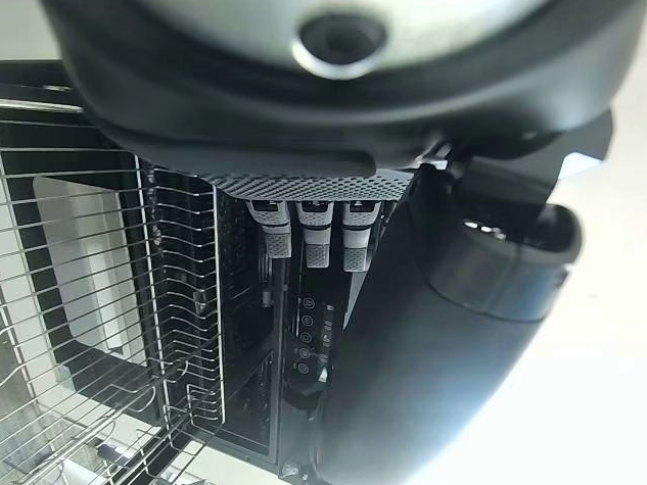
Along the camera's viewing axis, the point at (x=406, y=361) is 5.9 centimetres out.
The depth of the point at (x=469, y=400) is 6.0 centimetres.
The distance between the lens and the point at (x=202, y=346) is 45.9 centimetres.
Seen from the camera, the point at (x=188, y=73) lies at a depth of 4.6 centimetres.
